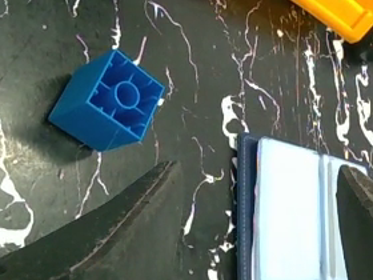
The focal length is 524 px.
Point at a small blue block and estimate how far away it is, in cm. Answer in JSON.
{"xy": [111, 100], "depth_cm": 23.9}
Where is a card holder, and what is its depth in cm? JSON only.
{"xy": [295, 216], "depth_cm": 36.2}
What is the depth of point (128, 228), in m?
0.10
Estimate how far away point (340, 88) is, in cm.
45.7
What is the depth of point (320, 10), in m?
0.40
